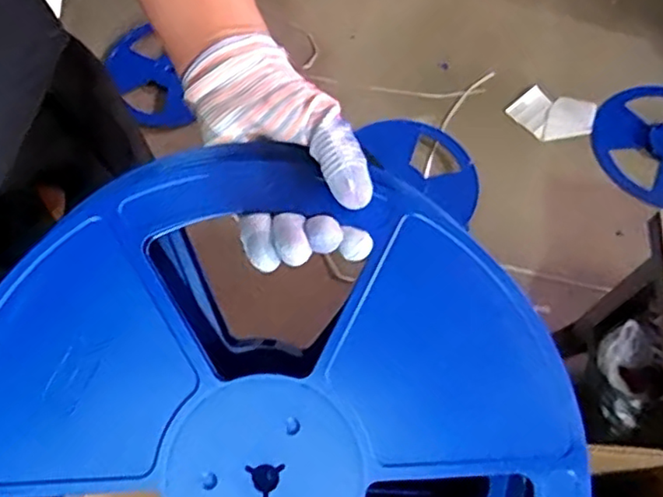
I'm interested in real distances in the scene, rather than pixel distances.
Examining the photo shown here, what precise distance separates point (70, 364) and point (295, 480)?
12.9cm

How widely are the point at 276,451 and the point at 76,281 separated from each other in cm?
13.7

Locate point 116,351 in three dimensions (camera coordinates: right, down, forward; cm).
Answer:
(-11.1, 5.3, 32.1)

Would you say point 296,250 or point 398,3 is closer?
point 296,250

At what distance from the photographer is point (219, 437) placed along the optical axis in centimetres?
31.5

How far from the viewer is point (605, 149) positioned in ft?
4.41

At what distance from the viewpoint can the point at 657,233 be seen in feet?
2.66

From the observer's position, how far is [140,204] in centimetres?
33.5

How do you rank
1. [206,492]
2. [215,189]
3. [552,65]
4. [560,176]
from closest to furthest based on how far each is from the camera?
1. [206,492]
2. [215,189]
3. [560,176]
4. [552,65]

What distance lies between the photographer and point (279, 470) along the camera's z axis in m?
0.32

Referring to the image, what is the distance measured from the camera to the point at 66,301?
0.33 meters

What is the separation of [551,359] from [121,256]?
23.2 centimetres

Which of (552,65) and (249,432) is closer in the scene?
(249,432)

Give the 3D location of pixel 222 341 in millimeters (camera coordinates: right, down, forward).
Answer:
(-62, 53, 359)

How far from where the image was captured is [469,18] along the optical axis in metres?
1.57

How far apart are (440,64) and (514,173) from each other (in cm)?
31.8

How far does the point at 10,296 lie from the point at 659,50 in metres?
1.56

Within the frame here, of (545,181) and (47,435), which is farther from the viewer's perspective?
(545,181)

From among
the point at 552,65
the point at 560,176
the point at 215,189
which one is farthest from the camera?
the point at 552,65

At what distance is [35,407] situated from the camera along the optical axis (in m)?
0.32

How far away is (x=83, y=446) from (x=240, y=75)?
0.717ft

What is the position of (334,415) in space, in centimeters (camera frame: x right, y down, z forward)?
(0.1, 8.4, 32.0)

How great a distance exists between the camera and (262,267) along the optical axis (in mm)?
321
